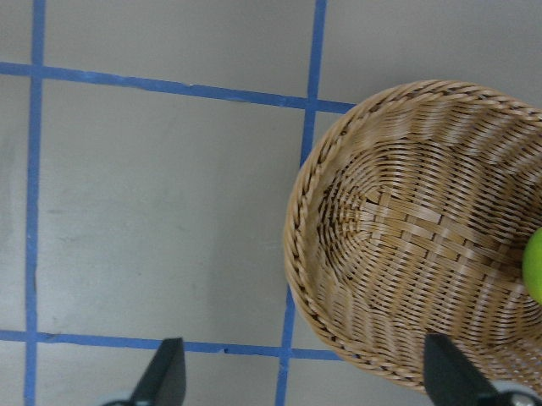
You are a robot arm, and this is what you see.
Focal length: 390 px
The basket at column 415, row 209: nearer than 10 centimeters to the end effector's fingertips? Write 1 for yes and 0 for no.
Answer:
0
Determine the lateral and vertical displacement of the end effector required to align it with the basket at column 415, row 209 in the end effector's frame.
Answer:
11.6 centimeters right, then 3.3 centimeters up
